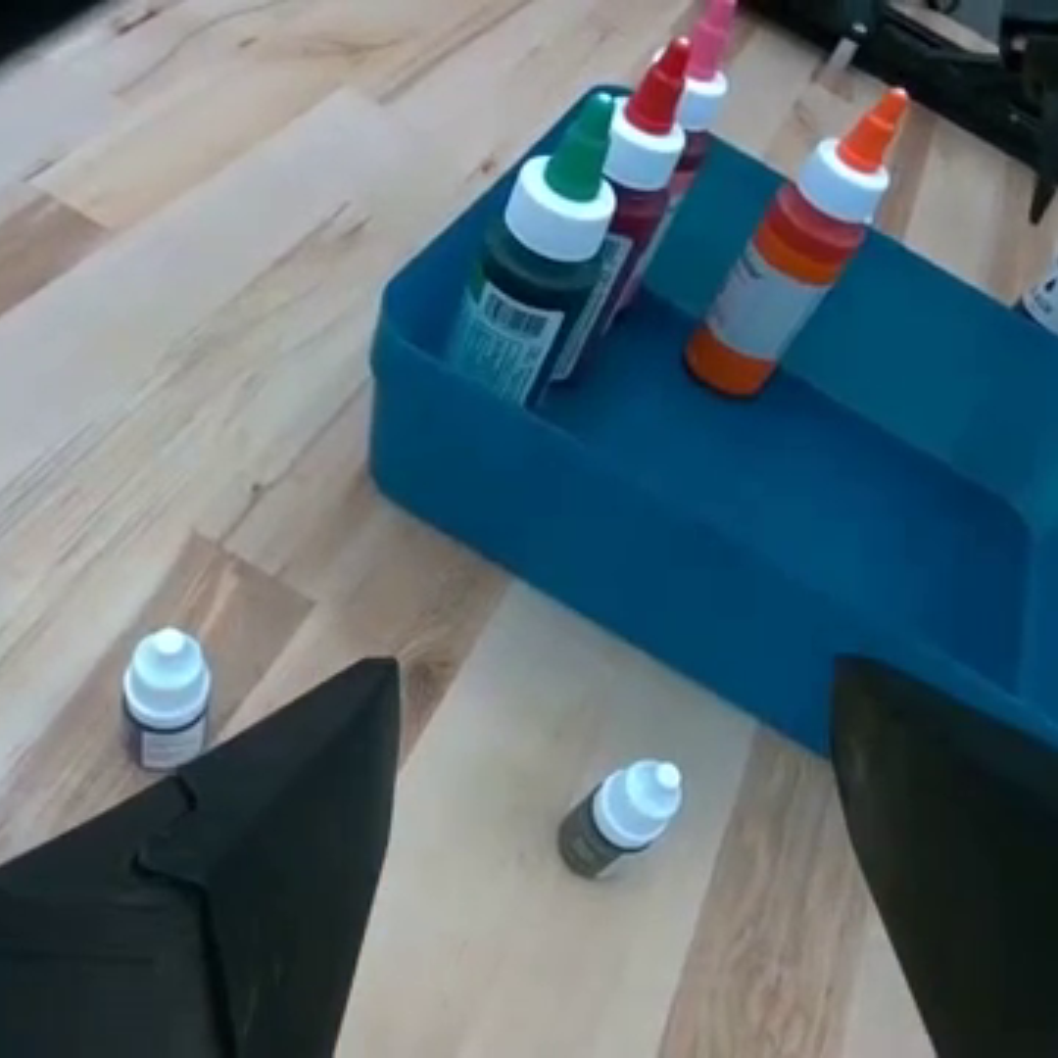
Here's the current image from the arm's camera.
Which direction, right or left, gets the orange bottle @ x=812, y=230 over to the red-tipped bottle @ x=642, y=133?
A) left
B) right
A
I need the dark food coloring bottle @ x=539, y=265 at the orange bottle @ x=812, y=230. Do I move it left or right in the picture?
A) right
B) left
A
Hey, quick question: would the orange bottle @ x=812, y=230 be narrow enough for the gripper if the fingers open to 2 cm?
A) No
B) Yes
A
